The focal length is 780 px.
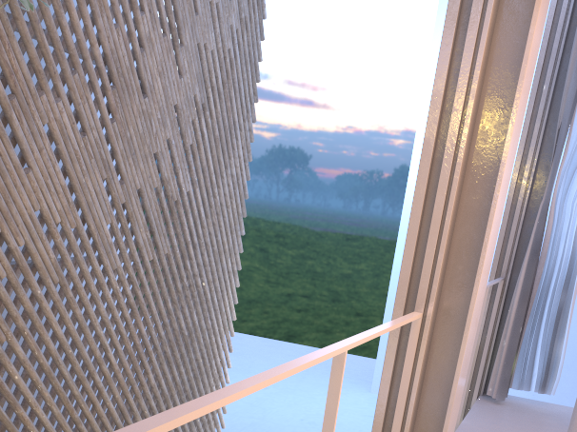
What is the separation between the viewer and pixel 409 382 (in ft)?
5.35

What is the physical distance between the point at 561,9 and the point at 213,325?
2733 millimetres

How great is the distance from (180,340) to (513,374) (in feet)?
6.70

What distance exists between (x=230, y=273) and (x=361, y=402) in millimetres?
4367

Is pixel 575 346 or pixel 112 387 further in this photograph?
pixel 575 346

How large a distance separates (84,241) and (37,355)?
1.81 feet

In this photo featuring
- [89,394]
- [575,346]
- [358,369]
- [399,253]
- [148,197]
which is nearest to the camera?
[89,394]

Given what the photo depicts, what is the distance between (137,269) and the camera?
4.00 metres

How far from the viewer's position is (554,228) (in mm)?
3361

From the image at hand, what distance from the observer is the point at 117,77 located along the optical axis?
3653 millimetres

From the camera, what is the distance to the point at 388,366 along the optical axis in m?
1.64

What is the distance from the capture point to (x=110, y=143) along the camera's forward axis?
3657mm

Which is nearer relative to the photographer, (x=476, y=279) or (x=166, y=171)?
(x=476, y=279)

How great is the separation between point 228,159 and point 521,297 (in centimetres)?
248

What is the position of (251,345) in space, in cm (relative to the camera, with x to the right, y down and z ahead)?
(-56, 184, 1217)

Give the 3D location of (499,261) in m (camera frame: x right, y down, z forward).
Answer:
(0.86, 0.18, 3.41)

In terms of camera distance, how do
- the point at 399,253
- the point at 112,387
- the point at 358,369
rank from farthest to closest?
the point at 358,369
the point at 399,253
the point at 112,387

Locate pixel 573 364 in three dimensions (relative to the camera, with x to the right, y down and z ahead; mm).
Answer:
(3275, 1588, 9112)

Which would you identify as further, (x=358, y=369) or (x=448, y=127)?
(x=358, y=369)

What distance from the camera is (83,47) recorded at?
3371 mm

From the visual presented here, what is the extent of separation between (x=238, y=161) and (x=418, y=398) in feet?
12.6

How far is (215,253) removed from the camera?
5.14 m

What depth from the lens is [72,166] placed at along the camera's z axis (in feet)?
10.9
